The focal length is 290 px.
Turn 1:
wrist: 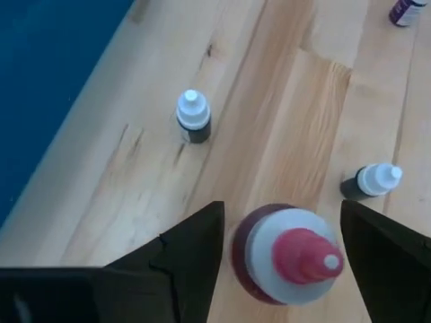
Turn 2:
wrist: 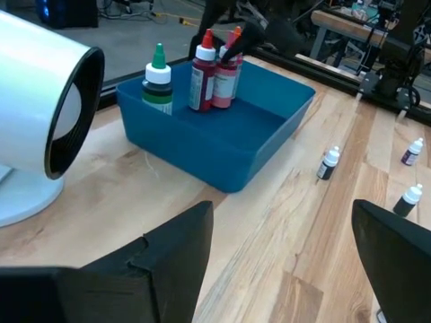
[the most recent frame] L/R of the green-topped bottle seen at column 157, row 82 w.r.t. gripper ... Left
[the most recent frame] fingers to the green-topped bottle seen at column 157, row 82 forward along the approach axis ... 24 centimetres
